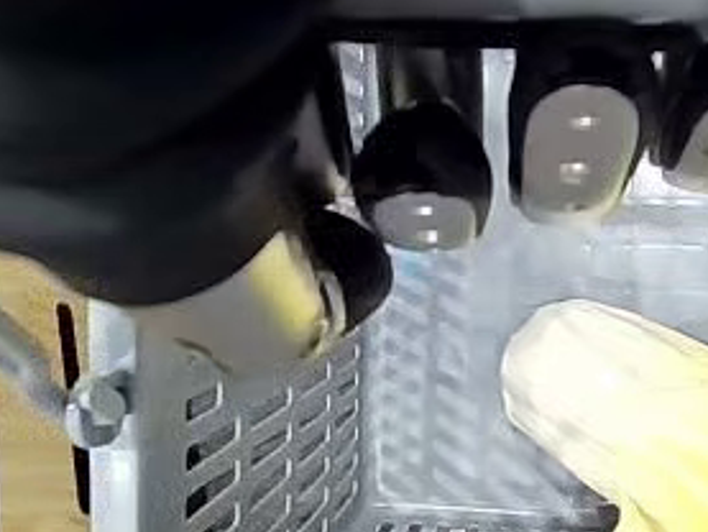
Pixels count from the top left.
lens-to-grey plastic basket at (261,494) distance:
256 mm
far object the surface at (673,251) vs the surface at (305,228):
The surface at (673,251)
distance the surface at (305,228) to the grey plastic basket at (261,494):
187 mm
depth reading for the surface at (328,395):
306 mm
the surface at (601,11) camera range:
70 mm
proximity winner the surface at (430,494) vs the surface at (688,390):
The surface at (688,390)
